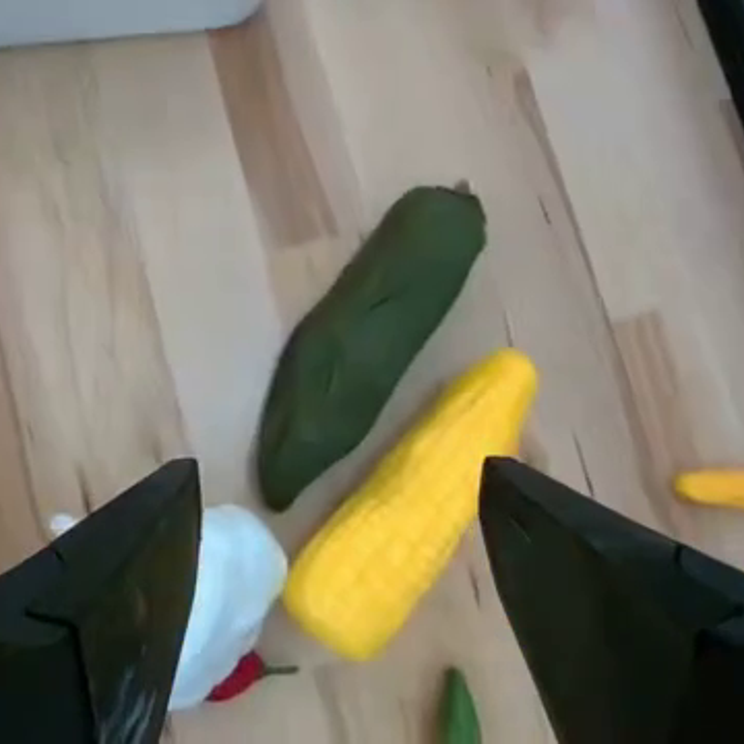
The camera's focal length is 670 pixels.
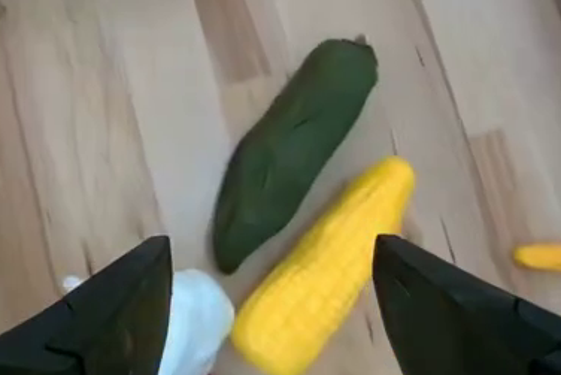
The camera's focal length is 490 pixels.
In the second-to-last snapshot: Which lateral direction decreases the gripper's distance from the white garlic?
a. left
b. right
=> a. left
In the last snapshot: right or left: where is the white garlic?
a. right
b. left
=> b. left
